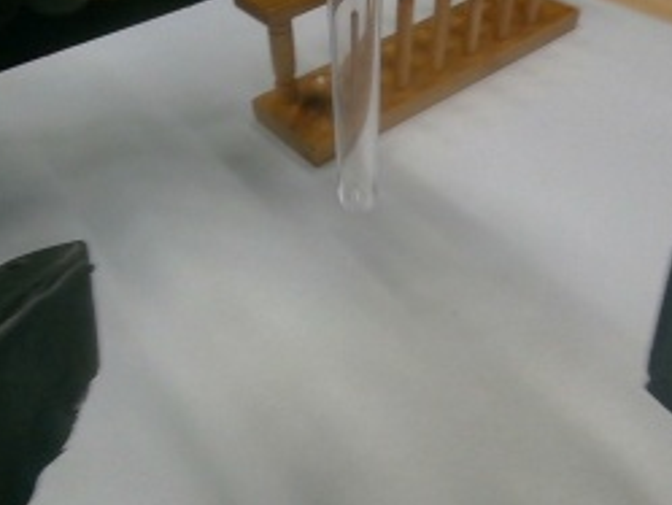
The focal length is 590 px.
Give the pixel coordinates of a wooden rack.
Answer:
(416, 49)

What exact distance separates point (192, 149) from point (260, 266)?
0.356 feet

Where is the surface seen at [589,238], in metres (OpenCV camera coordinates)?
(0.124, -0.007, 0.292)

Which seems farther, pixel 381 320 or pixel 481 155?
pixel 481 155

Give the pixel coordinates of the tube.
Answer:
[357, 60]

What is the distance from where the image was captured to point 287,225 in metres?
0.309

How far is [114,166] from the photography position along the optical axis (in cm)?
35.2

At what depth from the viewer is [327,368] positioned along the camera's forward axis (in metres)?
0.250

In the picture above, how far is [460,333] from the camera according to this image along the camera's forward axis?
10.19 inches

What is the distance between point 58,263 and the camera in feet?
0.256

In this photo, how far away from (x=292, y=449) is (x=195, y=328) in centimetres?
7.5

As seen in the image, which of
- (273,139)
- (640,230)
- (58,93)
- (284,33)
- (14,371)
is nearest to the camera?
(14,371)

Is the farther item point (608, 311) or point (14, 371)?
point (608, 311)

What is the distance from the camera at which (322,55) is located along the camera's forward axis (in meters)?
0.424

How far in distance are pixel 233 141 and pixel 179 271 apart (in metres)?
0.106

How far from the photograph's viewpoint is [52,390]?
0.074 metres

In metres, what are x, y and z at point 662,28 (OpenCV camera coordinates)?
(0.234, -0.161, 0.424)

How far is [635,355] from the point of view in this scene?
247mm

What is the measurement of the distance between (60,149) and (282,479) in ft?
0.857
